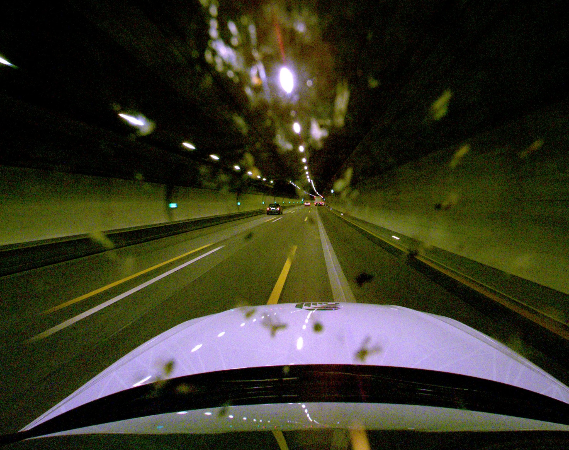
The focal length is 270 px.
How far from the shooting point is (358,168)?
19461 mm

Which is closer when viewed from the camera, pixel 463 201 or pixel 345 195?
pixel 463 201

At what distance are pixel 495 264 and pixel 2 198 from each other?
1623cm

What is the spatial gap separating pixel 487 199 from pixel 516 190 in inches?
35.6

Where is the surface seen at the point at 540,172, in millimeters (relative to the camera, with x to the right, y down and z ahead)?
(4564, -910, 4291)

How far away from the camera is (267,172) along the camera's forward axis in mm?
33051

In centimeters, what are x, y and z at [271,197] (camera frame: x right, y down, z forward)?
(-337, -761, 7555)

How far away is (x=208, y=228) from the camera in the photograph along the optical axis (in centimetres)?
1739

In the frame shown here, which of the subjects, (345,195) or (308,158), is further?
(345,195)

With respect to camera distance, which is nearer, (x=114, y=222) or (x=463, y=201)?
(x=463, y=201)

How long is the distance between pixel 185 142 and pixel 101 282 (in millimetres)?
11747

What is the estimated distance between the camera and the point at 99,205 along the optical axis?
629 inches

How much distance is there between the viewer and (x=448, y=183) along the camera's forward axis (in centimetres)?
752

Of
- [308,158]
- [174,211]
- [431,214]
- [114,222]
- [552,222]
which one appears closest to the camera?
[552,222]

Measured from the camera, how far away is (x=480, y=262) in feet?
18.6

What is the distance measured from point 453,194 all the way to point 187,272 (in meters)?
7.29

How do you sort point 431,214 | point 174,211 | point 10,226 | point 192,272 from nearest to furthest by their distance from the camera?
point 192,272 → point 431,214 → point 10,226 → point 174,211

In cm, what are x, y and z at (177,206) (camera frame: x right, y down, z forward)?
(-908, -162, 2433)

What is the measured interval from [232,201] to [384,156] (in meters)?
29.7

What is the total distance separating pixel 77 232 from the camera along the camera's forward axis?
14457 millimetres

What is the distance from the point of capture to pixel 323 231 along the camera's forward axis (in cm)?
1381

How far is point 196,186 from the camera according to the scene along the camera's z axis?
27215 mm

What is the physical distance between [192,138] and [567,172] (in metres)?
15.3
